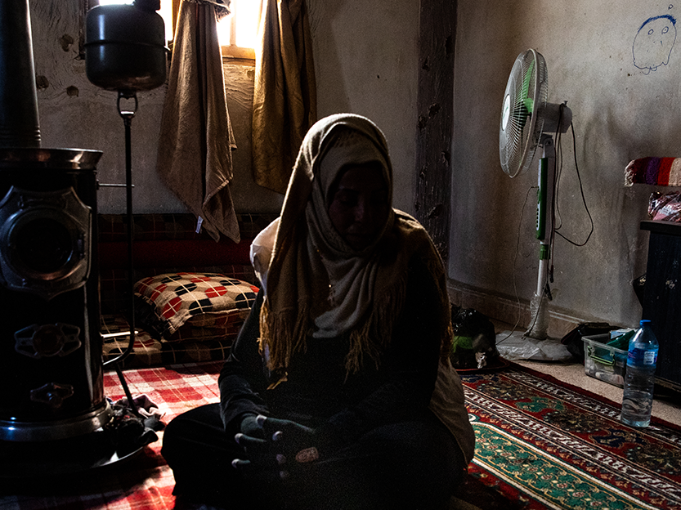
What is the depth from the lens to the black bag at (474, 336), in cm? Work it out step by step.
Edges: (469, 308), (469, 368)
Actual span parallel to the image plane ≈ 30.9 cm
Span in pixels = 368 - 308 = 60 px
Focal length ≈ 660 px
Depth = focal length · actual span / span in pixels = 660 · 30.9 / 60 = 339.9 cm
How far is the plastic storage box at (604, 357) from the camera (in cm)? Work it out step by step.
Edges: (608, 332), (608, 383)
Actual span parallel to the image plane ≈ 23.9 cm
Span in pixels = 383 - 332 = 51 px
Depth = focal length · actual span / span in pixels = 660 · 23.9 / 51 = 309.3 cm
